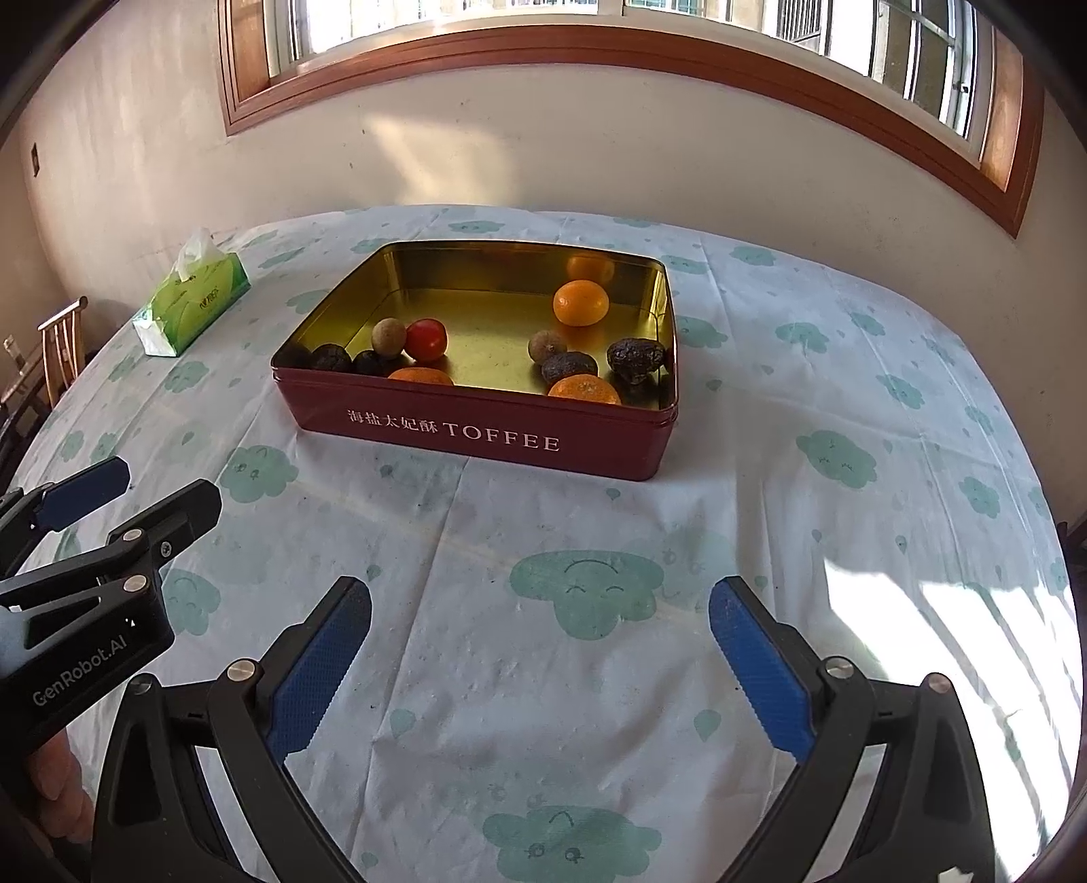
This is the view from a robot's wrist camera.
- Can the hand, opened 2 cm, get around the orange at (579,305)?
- No
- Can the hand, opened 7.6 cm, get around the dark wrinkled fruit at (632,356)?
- Yes
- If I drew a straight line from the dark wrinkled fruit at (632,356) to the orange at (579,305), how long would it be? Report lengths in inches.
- 2.7 in
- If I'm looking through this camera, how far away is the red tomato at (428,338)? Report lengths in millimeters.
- 264 mm
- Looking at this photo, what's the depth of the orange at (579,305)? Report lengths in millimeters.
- 287 mm
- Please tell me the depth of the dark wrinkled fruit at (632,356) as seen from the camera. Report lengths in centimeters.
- 24.8 cm
